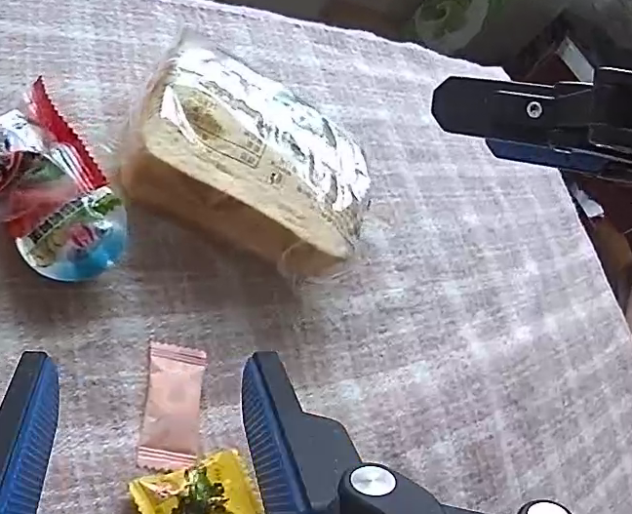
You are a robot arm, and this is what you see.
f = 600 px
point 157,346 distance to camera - 217 mm
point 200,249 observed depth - 249 mm
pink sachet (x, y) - 175,417
